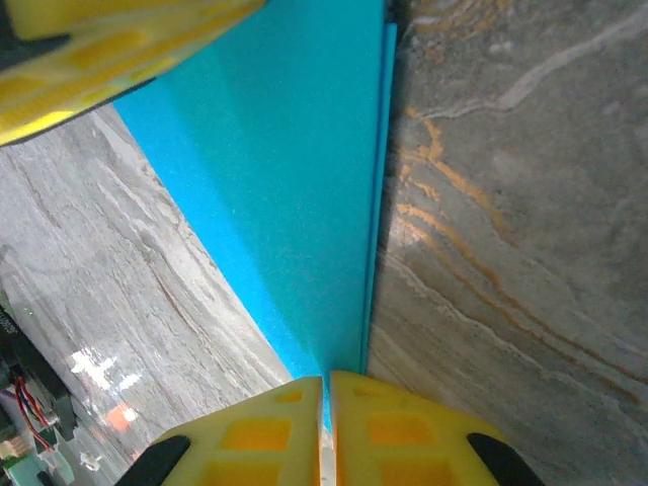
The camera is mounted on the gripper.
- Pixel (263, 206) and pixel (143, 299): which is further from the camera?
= pixel (143, 299)
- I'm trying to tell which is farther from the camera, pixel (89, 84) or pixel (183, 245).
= pixel (183, 245)
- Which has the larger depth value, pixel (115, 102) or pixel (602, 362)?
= pixel (115, 102)
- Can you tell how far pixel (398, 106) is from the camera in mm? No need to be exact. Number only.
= 61
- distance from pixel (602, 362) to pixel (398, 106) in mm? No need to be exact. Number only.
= 48
